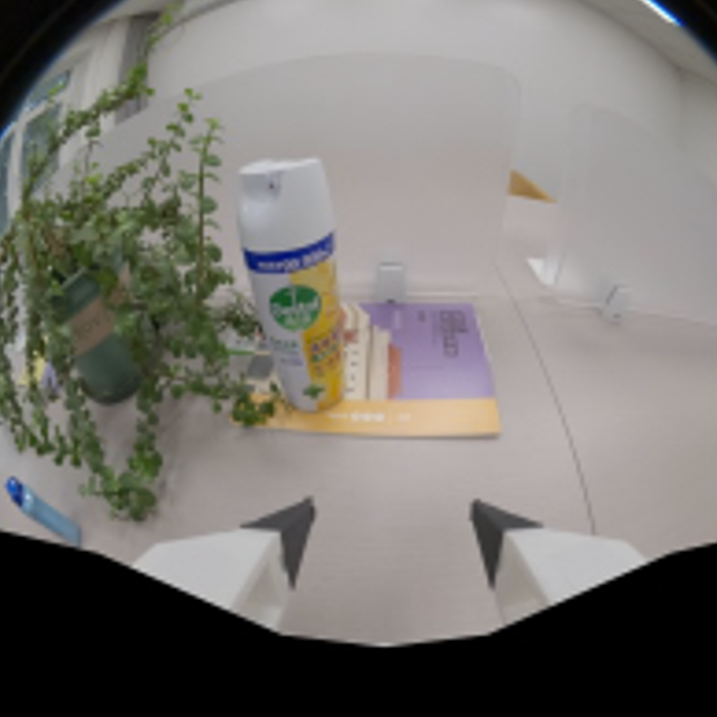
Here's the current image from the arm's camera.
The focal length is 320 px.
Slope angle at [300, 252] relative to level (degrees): 87
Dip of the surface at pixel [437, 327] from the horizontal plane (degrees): 2
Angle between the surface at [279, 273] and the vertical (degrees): 2
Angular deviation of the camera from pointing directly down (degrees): 44
